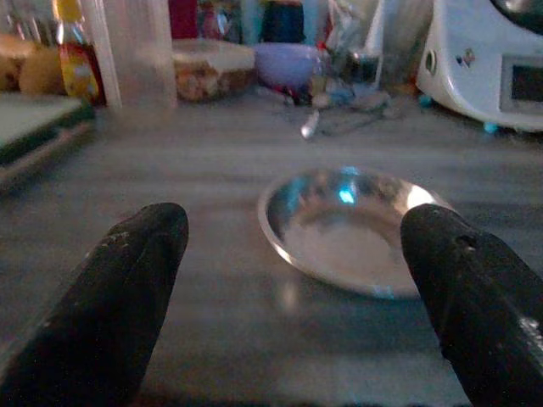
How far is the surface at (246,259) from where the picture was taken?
23.1 centimetres.
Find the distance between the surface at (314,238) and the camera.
24.5 centimetres.
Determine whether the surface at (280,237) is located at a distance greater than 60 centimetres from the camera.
No.
